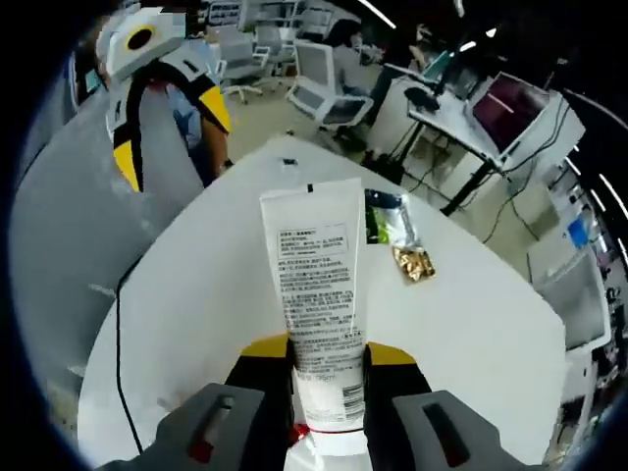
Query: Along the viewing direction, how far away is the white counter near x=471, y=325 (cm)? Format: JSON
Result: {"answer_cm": 25.4}
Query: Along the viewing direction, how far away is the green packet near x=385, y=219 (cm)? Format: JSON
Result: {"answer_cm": 30.9}
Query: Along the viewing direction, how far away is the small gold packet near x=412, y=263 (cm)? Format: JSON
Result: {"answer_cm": 28.1}
